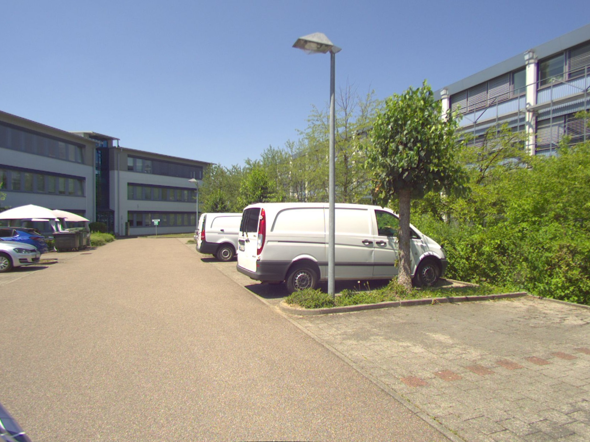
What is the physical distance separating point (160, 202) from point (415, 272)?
43.7 meters

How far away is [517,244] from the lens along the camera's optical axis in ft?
27.7

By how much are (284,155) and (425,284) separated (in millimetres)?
31505

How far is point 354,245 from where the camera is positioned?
25.4ft

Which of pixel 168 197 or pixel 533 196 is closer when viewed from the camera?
pixel 533 196

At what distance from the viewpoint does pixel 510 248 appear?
8.31 meters

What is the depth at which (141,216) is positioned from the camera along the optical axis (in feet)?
143

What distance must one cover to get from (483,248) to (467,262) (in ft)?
2.22

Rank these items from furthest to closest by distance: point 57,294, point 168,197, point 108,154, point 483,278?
point 168,197, point 108,154, point 483,278, point 57,294

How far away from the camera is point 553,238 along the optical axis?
25.5ft

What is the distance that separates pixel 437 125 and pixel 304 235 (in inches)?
121

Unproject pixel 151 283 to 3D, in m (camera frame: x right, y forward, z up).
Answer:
(-3.64, 9.20, -1.54)

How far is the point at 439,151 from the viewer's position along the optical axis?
6.70 m

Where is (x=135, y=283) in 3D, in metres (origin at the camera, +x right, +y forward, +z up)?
(-4.11, 9.29, -1.56)

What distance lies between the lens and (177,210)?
48502 millimetres

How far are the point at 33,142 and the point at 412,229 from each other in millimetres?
34069

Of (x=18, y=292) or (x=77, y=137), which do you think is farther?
(x=77, y=137)

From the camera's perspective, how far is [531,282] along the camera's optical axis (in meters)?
7.79

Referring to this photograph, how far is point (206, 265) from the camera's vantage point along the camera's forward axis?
13344mm

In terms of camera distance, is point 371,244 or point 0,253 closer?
point 371,244

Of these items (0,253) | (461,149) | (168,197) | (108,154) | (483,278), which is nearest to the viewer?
(461,149)

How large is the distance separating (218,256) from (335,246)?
24.8 ft

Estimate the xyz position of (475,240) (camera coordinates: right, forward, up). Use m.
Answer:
(4.33, 9.05, -0.47)
